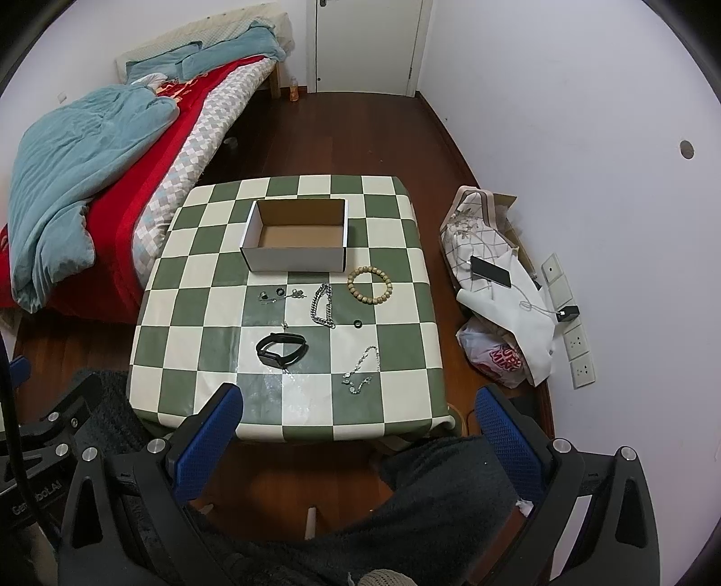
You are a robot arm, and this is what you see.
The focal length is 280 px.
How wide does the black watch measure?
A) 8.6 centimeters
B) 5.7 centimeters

B

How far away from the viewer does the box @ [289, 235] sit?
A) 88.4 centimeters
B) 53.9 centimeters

B

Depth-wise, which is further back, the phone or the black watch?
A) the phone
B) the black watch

A

